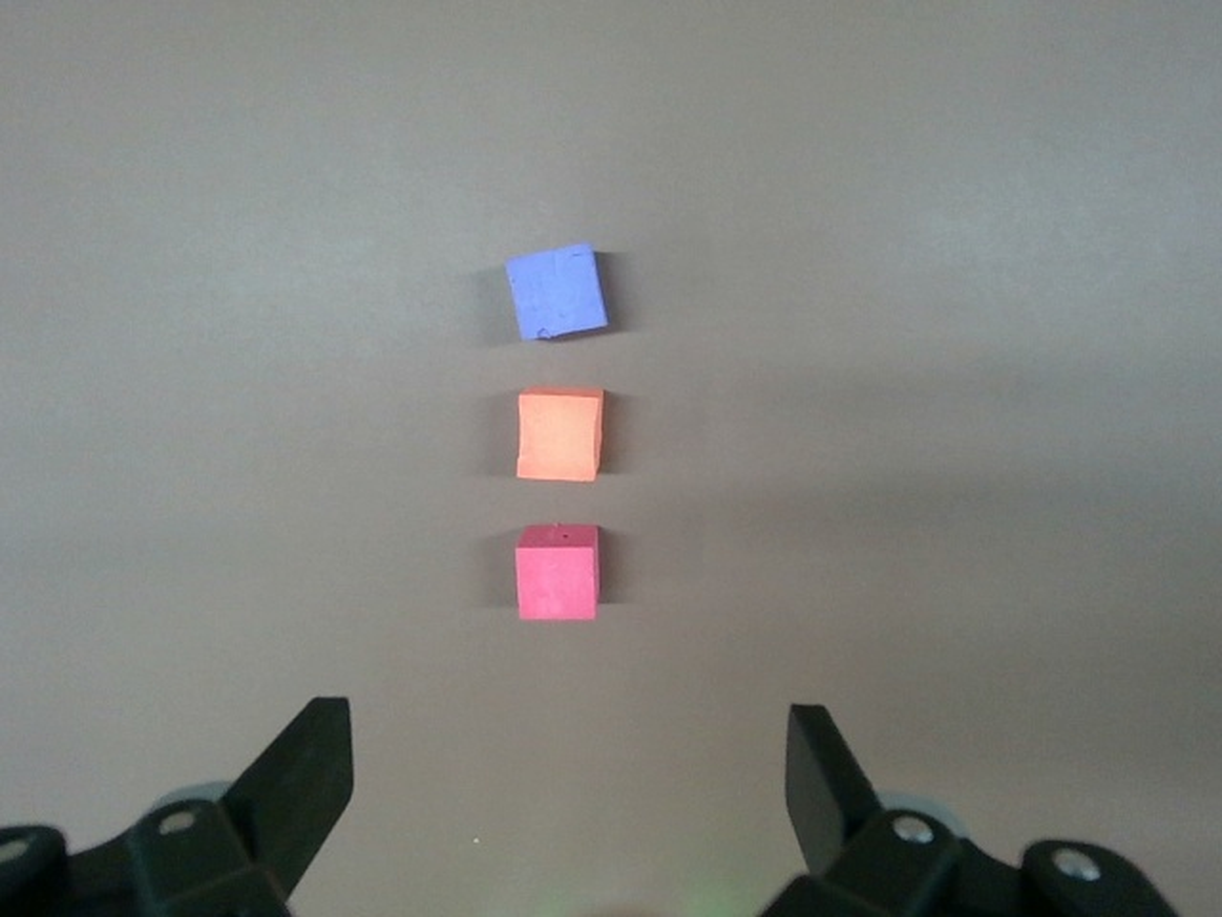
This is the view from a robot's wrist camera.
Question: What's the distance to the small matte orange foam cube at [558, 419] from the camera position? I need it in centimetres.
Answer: 54.6 centimetres

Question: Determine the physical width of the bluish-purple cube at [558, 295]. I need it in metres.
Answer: 0.061 metres

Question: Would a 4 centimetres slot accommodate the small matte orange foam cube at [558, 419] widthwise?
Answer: No

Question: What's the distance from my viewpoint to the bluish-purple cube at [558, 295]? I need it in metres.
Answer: 0.529 metres

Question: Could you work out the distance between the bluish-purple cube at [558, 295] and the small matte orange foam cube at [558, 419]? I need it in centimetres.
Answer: 8.9 centimetres

